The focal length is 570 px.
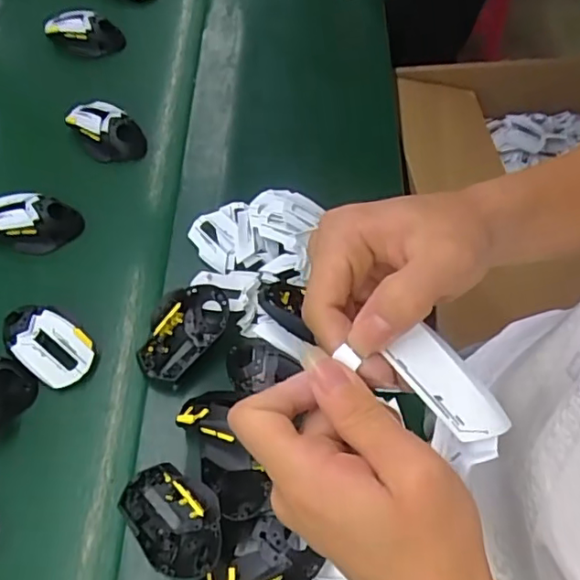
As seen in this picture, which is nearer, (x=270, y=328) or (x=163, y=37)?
(x=270, y=328)

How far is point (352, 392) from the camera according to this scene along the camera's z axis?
0.23 meters

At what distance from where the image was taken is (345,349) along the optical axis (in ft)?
0.81

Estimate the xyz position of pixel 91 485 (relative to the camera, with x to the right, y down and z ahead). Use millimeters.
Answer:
(-194, 190, 557)

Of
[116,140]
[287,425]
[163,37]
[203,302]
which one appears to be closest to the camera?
[287,425]

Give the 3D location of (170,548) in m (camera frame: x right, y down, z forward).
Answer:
(-0.108, 0.234, 0.519)

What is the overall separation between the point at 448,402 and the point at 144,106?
3.138 feet

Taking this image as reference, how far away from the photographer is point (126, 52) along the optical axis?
0.98 meters

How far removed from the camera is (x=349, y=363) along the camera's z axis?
0.25m

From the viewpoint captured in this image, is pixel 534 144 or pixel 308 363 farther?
pixel 534 144

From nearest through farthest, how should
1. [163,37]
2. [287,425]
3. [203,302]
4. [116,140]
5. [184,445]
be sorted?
[287,425], [184,445], [203,302], [116,140], [163,37]

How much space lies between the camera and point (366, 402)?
9.15 inches

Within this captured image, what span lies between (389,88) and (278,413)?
0.84 meters

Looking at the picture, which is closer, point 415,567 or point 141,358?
point 415,567

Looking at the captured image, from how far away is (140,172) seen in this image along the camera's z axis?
797 mm

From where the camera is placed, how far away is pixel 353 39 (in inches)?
38.71

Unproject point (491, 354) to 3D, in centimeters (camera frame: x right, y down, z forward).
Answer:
(16.8, 5.4, 47.7)

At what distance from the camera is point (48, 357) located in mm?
595

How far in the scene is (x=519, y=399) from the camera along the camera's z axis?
14.76 inches

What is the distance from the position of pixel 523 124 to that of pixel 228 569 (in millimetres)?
872

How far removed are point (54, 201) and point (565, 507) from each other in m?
0.62

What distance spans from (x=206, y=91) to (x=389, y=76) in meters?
0.31

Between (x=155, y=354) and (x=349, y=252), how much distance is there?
40.5 centimetres
